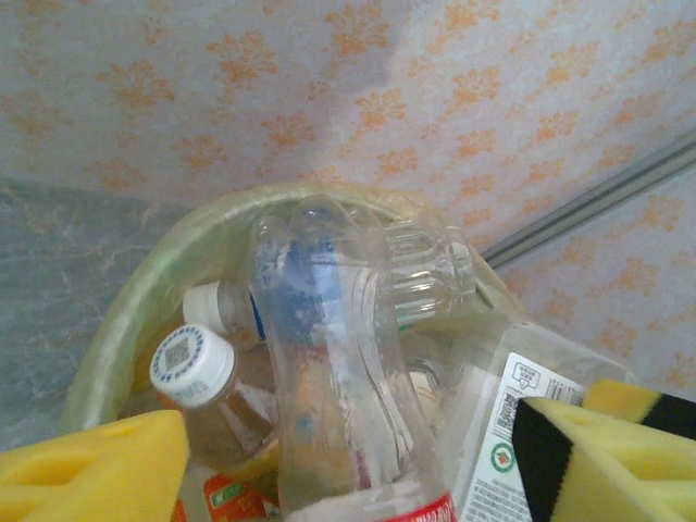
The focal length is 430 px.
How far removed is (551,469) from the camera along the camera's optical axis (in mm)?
74

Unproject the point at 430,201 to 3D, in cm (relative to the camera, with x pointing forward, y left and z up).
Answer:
(60.6, -12.4, 8.5)

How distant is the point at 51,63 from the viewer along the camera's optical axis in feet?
1.064

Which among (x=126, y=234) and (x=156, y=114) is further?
(x=126, y=234)

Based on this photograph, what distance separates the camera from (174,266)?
0.188 meters

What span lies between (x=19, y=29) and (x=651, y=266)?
0.747 meters

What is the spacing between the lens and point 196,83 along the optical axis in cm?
36.3

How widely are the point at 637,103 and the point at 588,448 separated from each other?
556 millimetres

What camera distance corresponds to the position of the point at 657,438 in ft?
0.229

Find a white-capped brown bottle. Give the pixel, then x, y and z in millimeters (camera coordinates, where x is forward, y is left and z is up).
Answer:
(206, 381), at (167, 54, -47)

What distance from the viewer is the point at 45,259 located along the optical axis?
407 millimetres

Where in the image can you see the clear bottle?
(336,370)

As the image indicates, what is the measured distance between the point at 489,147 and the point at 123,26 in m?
0.397

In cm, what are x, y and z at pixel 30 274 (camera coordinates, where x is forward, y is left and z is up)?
(39.5, 29.1, -1.2)

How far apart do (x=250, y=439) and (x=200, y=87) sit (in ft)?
0.997

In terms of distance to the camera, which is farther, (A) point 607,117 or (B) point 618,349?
(B) point 618,349

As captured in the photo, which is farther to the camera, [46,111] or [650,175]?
[650,175]

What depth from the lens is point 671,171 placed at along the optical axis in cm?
57.2

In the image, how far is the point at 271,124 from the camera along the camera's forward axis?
42.1 centimetres
